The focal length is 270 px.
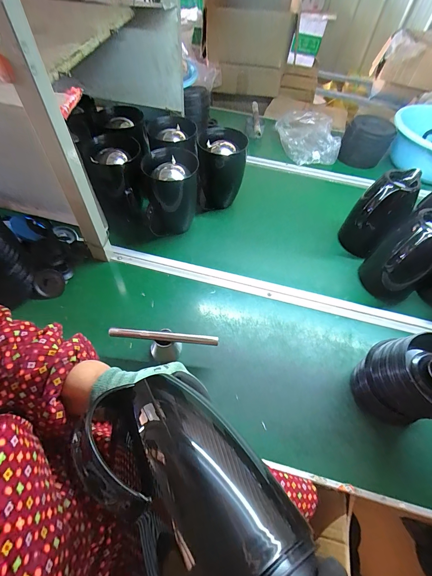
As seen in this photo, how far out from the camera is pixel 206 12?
4.441ft

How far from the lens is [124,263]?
2.225 feet

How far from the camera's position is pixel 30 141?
47.1 centimetres

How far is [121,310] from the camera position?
0.618m

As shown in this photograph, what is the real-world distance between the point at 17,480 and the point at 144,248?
56.7cm

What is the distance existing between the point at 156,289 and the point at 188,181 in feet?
0.839

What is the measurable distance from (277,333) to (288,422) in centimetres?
17.6

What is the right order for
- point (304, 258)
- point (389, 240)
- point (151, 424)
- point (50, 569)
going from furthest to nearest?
point (304, 258), point (389, 240), point (151, 424), point (50, 569)

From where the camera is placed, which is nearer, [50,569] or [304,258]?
[50,569]

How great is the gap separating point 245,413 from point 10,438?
37.1cm

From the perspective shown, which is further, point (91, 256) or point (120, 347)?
point (91, 256)

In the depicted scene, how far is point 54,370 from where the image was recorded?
0.302m

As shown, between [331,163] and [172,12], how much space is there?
669 millimetres

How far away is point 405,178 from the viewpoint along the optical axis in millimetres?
646

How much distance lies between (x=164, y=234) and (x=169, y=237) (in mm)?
18

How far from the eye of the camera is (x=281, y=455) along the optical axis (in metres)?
0.463

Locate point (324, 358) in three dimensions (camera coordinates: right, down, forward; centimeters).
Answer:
(22.5, 14.8, 57.3)

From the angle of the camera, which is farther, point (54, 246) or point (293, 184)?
point (293, 184)

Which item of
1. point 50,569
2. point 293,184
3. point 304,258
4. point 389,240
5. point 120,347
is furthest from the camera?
point 293,184

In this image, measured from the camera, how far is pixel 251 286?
2.171 ft

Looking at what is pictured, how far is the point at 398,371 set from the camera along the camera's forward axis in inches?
17.24

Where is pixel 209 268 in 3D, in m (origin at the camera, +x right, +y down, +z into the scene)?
(-0.015, -0.049, 0.681)

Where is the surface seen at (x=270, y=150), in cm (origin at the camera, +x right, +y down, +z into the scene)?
(21.8, -55.3, 109.9)
